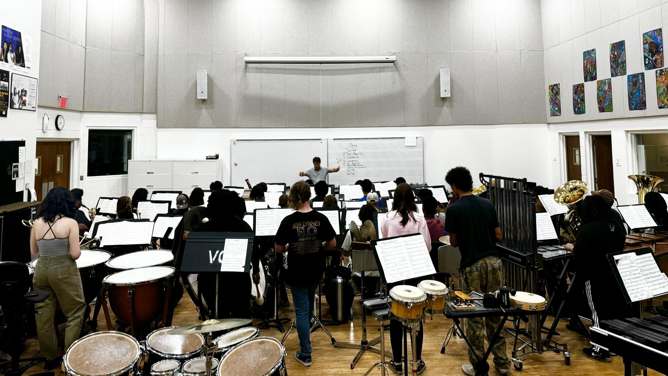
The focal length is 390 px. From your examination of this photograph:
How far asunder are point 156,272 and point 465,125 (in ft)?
32.4

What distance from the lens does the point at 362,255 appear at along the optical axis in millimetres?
4254

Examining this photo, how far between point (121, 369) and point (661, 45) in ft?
32.9

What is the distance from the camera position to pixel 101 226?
4691 millimetres

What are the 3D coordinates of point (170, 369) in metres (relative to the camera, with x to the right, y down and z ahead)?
(-1.10, 1.22, 2.60)

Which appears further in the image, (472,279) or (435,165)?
(435,165)

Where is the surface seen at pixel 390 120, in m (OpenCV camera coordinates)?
(1.67, -2.01, 11.44)

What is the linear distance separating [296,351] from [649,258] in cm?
316

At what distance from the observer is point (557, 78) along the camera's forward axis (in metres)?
10.6

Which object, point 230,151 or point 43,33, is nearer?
point 43,33

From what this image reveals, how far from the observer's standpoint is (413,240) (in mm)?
3158

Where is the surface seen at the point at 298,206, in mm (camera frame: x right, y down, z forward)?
(-324, 174, 3568)

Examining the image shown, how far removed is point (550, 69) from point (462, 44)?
2.52 m

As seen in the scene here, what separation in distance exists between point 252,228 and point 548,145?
9724mm

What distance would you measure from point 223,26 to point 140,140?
4116 mm

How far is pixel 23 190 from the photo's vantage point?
679 centimetres

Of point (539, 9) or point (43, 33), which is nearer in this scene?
point (43, 33)

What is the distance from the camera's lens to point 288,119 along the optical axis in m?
11.4

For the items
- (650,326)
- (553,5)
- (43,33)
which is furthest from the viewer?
(553,5)

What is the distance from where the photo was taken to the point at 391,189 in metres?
8.23

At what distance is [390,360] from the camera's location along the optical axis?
11.3 ft

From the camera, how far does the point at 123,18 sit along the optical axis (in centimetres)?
1077

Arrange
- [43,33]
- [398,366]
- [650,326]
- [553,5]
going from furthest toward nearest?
[553,5], [43,33], [398,366], [650,326]
